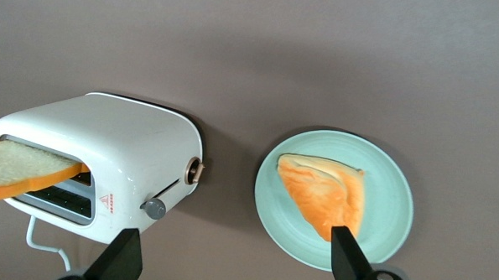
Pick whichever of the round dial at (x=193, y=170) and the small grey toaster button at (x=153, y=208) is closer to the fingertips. the small grey toaster button
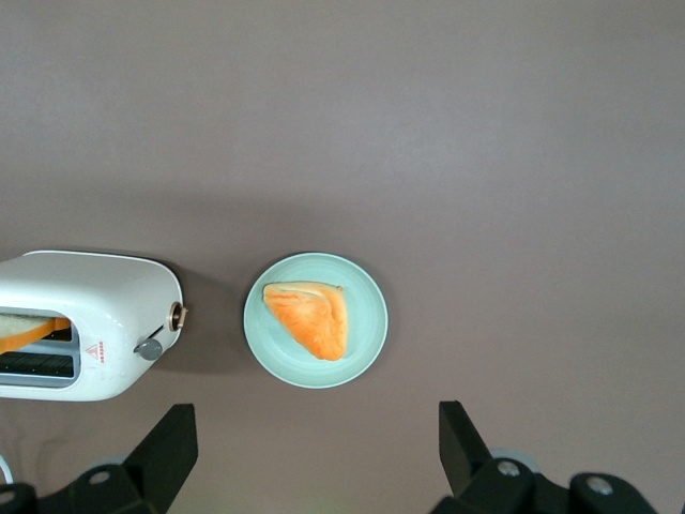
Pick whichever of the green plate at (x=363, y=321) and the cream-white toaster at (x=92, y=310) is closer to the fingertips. the cream-white toaster
